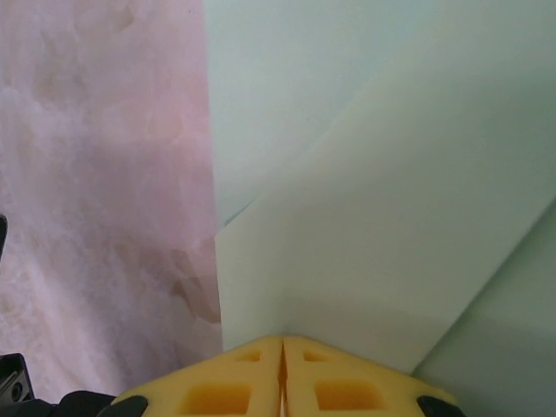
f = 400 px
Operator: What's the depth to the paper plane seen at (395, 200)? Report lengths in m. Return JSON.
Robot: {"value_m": 0.068}
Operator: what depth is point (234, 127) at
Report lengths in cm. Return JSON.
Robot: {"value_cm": 9.0}
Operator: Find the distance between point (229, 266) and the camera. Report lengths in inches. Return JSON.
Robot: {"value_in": 4.0}
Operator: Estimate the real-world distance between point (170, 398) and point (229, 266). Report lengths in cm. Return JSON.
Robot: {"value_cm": 4.2}
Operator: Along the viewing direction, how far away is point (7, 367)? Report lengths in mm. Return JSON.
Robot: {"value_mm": 129}
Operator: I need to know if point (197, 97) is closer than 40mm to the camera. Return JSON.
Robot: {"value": false}
